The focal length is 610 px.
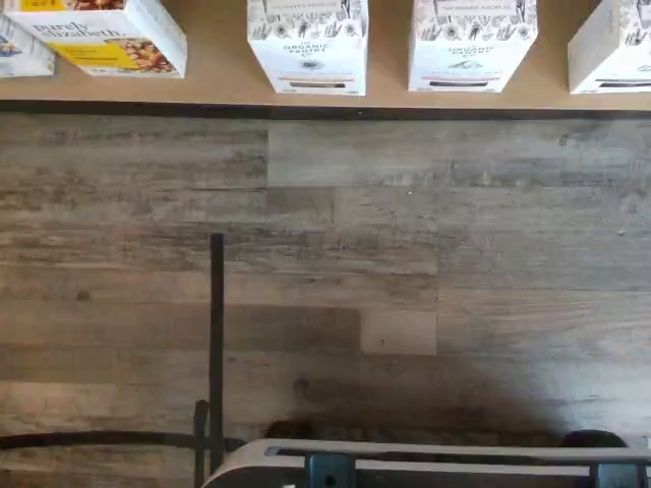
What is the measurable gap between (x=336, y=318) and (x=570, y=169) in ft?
1.270

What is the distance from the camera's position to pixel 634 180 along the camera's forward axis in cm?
85.1

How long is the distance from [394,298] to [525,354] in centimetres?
19.5

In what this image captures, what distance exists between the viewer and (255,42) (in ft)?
2.104

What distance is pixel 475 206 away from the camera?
863mm

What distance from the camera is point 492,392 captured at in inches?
33.43

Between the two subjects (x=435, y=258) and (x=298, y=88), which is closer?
(x=298, y=88)

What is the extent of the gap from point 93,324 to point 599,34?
76.0 centimetres

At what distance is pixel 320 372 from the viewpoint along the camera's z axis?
34.20 inches

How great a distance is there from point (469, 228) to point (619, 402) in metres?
0.310

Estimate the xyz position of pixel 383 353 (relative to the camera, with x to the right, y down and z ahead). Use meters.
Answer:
(0.070, 0.138, 0.862)

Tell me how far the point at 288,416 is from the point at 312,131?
409mm

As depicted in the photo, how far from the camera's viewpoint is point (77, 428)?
89.3cm

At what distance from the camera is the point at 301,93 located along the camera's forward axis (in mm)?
813

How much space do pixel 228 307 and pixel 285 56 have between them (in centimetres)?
37.2

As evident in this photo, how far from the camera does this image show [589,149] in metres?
0.857

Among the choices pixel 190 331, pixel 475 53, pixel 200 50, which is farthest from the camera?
pixel 190 331

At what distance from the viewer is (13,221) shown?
0.914 metres

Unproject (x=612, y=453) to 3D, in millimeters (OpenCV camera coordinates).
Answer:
(260, 185, 575)

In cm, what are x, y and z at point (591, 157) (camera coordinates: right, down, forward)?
(35.7, -13.6, 85.6)

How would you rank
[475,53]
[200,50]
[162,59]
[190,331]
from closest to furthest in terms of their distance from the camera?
1. [475,53]
2. [162,59]
3. [200,50]
4. [190,331]

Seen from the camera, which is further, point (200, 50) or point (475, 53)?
point (200, 50)
